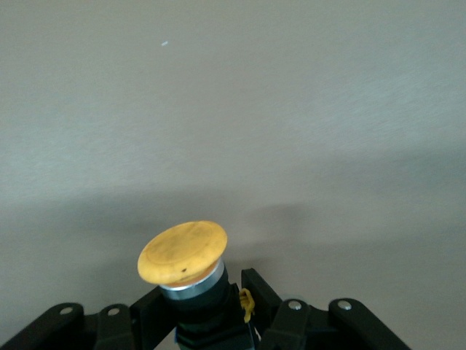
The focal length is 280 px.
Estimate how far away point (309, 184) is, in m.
0.21
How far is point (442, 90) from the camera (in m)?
0.20
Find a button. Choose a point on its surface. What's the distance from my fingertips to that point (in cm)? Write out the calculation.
Where the fingertips would meet: at (216, 278), depth ≈ 16.4 cm
Button: at (191, 272), depth ≈ 11.0 cm
Forward = object depth - fingertip depth = 11.0 - 16.4 = -5.4 cm
Right of the fingertips ≈ -0.6 cm
Down from the fingertips ≈ -2.2 cm
Straight-line distance = √(forward² + right² + down²) = √((-5.4)² + (-0.6)² + (-2.2)²) = 5.9 cm
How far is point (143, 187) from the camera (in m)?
0.21
